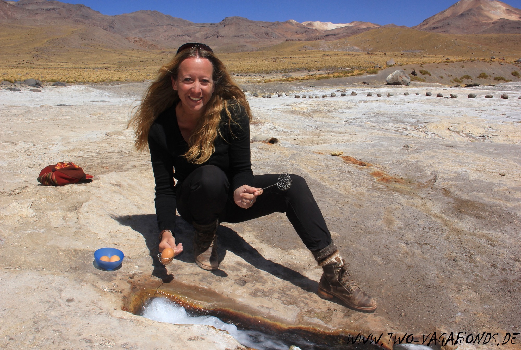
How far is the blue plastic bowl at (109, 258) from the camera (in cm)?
196.8
